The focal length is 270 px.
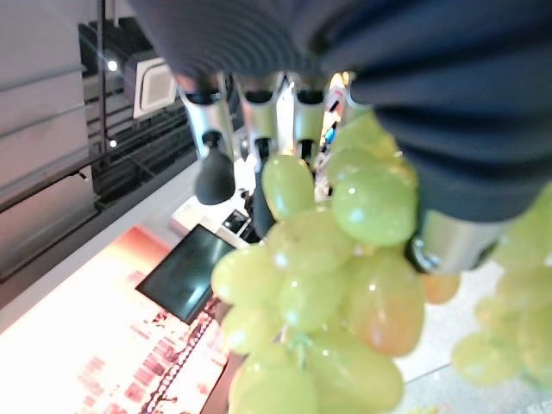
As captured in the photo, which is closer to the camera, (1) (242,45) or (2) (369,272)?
(1) (242,45)

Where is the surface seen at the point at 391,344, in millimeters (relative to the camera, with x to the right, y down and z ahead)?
(35, 40, 87)

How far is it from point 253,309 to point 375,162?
7.0 cm

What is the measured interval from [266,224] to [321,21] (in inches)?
3.75

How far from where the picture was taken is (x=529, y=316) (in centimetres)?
10.6

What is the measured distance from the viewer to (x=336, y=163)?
0.105m

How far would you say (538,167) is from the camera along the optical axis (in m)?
0.050

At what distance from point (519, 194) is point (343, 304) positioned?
5.9 cm

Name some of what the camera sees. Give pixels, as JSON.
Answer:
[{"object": "grapes", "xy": [329, 284]}]

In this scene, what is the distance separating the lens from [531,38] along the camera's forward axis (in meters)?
0.036

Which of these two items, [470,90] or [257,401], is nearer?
[470,90]

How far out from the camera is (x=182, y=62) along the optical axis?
3.02 inches

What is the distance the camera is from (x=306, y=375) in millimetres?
88

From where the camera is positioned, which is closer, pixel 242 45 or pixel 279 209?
pixel 242 45

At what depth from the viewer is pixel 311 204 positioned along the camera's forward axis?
0.356ft

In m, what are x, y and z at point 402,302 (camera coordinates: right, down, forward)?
(0.038, 0.026, 0.085)

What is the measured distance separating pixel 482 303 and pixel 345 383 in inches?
3.31

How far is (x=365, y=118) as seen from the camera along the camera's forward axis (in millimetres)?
111
